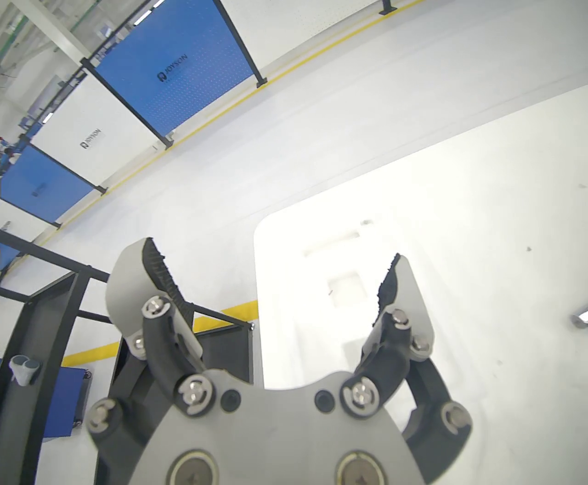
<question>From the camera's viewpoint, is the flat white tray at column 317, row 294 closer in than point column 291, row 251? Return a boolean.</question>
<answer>True</answer>
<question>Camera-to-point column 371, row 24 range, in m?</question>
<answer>2.0 metres.</answer>
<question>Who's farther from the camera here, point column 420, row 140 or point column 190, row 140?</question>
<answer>Point column 190, row 140.</answer>
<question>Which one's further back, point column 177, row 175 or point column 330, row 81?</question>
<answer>Point column 177, row 175.</answer>
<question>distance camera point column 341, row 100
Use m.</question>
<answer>1.7 metres.</answer>
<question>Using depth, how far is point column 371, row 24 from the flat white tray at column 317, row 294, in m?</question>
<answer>2.9 metres.</answer>
